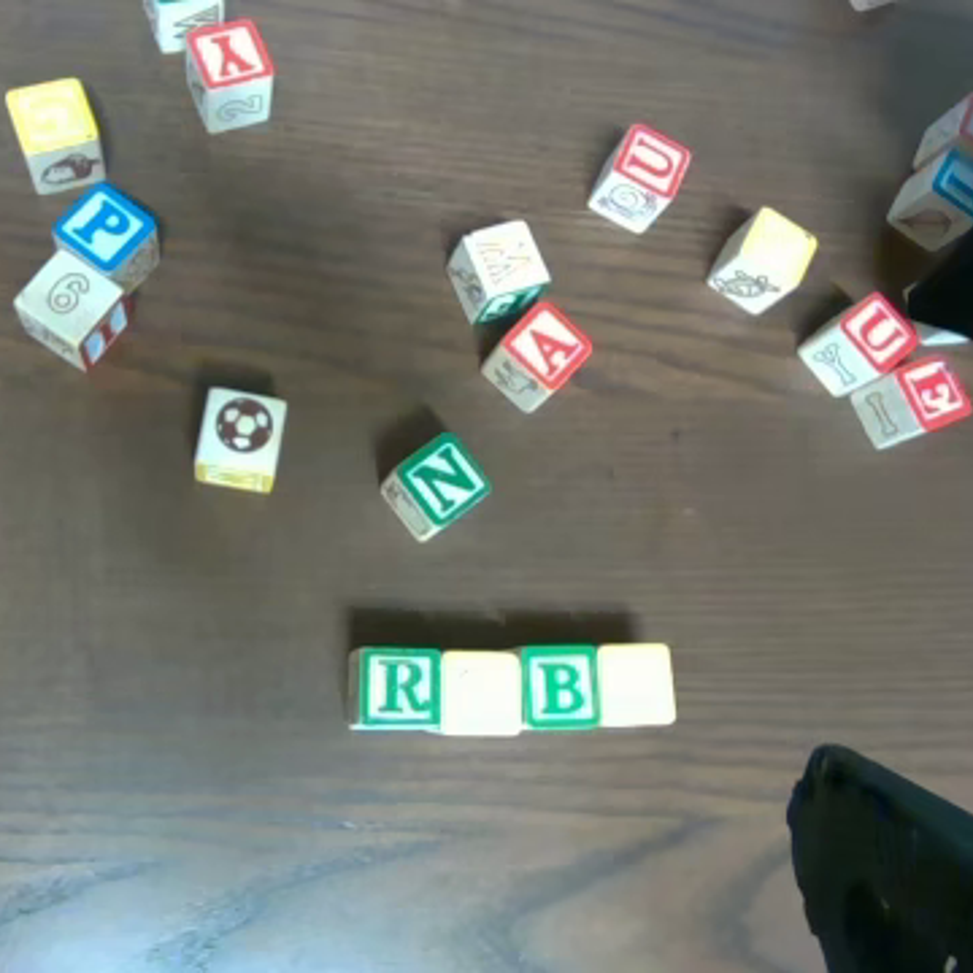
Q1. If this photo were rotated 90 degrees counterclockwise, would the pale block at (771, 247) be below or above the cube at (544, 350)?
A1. above

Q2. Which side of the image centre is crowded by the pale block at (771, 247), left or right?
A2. right

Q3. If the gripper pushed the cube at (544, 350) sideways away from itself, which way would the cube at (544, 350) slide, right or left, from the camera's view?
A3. right

